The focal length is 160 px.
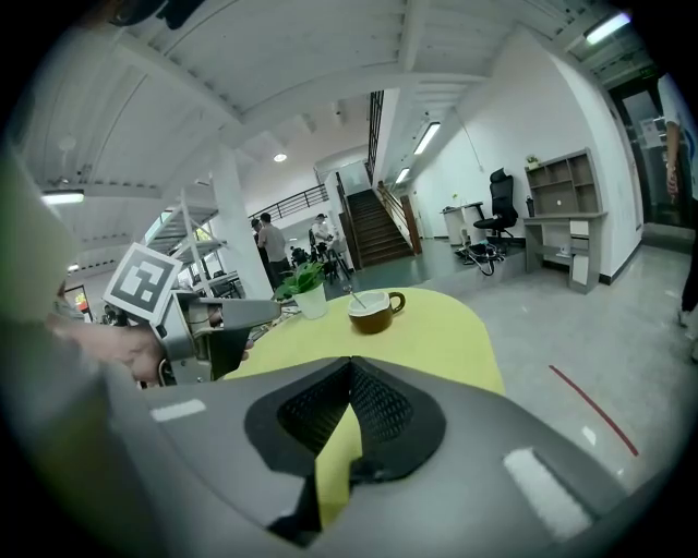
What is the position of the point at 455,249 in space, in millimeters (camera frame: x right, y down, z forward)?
(1819, -495, 2558)

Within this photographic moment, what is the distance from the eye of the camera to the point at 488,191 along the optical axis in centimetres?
188.9

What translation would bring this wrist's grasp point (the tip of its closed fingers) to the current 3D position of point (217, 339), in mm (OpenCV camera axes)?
(-140, 16, 40)

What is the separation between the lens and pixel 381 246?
3.661 m

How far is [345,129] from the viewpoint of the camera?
459.5 cm

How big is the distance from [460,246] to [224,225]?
3561mm

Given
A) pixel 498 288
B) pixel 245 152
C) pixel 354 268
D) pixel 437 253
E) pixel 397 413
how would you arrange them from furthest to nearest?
pixel 245 152, pixel 354 268, pixel 437 253, pixel 498 288, pixel 397 413

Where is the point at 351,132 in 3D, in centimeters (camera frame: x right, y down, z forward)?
(4.1, -507.5, 464.9)

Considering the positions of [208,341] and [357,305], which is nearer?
[208,341]

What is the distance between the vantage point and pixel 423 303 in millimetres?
382

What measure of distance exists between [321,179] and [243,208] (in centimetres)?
474.9

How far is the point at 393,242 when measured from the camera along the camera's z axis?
3612mm

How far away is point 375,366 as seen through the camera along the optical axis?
0.291 ft

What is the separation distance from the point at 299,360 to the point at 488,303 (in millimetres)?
1775

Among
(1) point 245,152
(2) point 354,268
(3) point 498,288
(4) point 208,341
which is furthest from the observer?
(1) point 245,152

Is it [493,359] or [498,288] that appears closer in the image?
[493,359]

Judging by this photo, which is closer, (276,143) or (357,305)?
(357,305)

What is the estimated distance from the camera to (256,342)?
46.6 centimetres

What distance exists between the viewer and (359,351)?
0.966 feet

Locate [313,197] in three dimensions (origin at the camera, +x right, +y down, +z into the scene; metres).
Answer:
(-1.384, -2.989, 5.730)

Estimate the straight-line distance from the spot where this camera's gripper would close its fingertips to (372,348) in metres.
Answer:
0.208

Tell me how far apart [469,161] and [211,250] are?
398.0 cm

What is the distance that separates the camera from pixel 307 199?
5701mm

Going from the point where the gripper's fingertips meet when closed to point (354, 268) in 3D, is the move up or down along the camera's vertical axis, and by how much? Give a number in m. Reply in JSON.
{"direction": "up", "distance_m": 0.240}

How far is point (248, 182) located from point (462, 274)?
7.372 m

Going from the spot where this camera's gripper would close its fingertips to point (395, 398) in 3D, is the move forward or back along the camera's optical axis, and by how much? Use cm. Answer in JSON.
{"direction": "back", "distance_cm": 4.3}

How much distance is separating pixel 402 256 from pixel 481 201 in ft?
5.819
